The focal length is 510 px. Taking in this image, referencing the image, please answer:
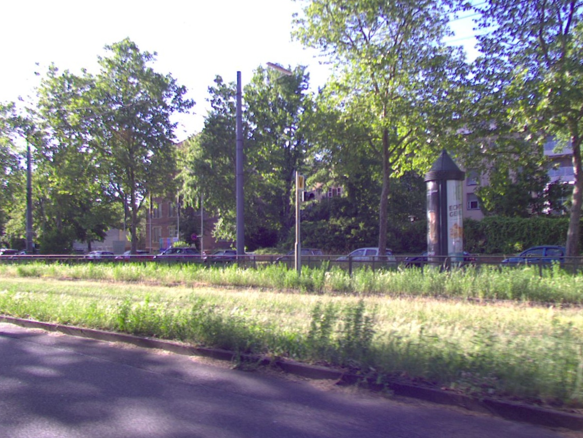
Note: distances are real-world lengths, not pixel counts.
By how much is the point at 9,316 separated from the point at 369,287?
8.06 metres

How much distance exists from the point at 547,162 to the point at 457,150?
8.78 metres

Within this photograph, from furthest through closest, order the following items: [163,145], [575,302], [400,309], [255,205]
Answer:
[255,205] > [163,145] > [575,302] > [400,309]

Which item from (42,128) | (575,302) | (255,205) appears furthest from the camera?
(255,205)

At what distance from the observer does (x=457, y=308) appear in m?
9.97

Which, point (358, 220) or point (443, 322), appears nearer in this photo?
point (443, 322)

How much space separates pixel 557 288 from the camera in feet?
34.2

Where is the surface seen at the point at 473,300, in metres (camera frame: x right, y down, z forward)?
(3.93, 1.73, 10.97)

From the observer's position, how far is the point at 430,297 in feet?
38.1

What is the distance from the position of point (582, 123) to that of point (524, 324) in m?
14.7

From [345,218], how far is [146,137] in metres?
17.7

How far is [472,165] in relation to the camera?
24.7m

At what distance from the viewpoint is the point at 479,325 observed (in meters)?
7.57

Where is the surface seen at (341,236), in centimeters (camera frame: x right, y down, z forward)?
(430, 143, 4340)

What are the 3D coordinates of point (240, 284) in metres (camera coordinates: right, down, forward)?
(-1.55, 1.94, 15.52)

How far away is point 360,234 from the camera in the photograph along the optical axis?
42.3m

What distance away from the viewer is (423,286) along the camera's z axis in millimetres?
12013

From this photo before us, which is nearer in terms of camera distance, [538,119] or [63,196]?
[538,119]

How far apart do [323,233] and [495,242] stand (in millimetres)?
14299

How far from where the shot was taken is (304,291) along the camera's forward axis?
13507 mm

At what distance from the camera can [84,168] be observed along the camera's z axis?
38064 mm

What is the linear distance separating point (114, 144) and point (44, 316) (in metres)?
31.9
